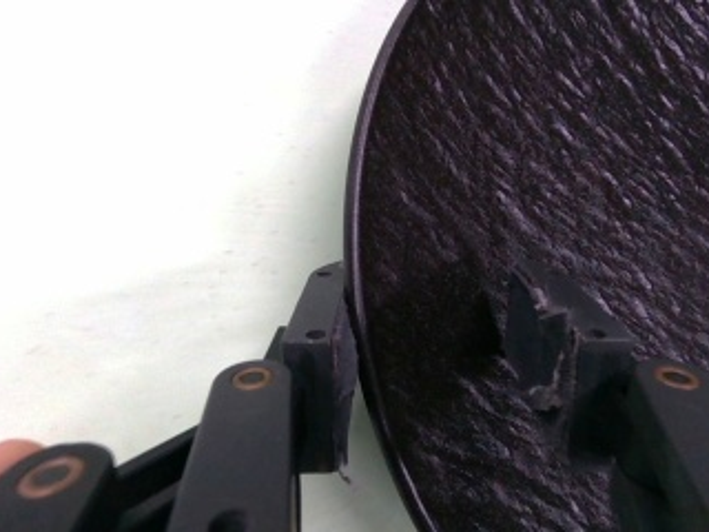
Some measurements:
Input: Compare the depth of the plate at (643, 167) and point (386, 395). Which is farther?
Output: The plate at (643, 167)
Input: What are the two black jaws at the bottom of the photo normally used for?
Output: gripping and picking things up
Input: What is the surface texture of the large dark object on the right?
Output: rough, with wrinkled ridges
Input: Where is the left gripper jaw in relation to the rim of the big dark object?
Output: The left gripper jaw is next to the outer side of the rim.
